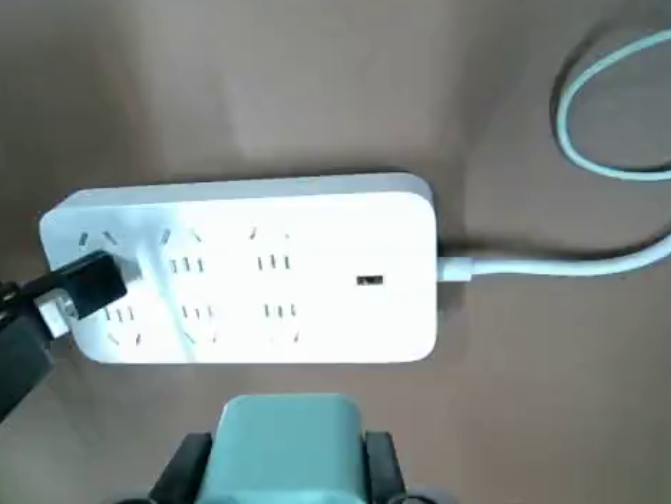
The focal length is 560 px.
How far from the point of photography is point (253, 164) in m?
0.261

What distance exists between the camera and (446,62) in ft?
0.776

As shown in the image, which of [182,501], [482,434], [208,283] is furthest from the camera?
[482,434]

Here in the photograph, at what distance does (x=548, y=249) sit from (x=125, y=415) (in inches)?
10.28

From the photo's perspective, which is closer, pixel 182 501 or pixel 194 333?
pixel 182 501

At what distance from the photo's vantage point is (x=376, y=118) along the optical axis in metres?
0.248

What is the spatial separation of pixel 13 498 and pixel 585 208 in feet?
1.337

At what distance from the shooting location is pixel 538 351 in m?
0.295

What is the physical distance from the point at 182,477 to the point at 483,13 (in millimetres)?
204

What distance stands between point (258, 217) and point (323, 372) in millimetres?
111

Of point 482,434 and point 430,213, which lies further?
point 482,434

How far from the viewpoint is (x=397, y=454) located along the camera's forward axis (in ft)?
1.093

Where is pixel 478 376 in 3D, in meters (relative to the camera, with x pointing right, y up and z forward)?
(0.078, -0.068, 0.305)

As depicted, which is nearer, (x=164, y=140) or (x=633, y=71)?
(x=633, y=71)

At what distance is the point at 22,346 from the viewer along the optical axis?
0.204 metres

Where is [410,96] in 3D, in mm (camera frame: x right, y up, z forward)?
(33, 68, 244)

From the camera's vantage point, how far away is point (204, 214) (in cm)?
24.3

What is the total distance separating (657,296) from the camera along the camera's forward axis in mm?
277

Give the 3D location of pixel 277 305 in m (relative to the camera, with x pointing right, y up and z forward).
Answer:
(-0.027, -0.025, 0.259)

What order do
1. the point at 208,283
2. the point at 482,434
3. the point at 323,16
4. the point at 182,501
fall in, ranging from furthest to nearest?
the point at 482,434
the point at 208,283
the point at 323,16
the point at 182,501

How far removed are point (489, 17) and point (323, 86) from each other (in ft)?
0.242

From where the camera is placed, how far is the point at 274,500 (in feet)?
0.406

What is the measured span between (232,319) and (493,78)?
0.525 feet
